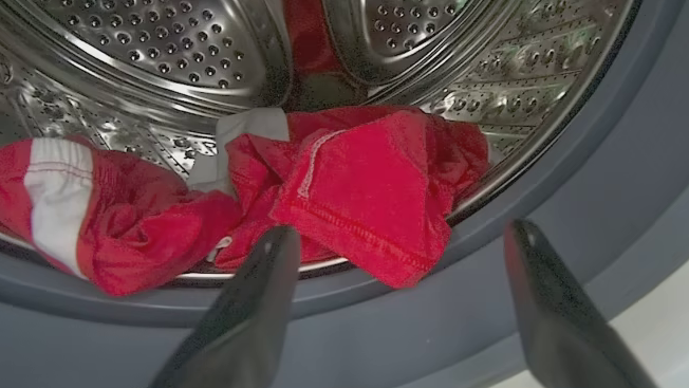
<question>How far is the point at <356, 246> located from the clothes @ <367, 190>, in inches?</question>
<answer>roughly 0.9 inches</answer>
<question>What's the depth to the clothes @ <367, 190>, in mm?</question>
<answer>roughly 218 millimetres</answer>
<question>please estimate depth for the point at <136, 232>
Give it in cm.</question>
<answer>roughly 22.9 centimetres</answer>
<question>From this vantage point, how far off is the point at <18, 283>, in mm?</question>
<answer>roughly 217 millimetres</answer>
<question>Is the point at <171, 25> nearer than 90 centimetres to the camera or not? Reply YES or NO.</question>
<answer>YES</answer>
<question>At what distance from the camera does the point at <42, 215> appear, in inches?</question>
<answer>roughly 8.5 inches</answer>
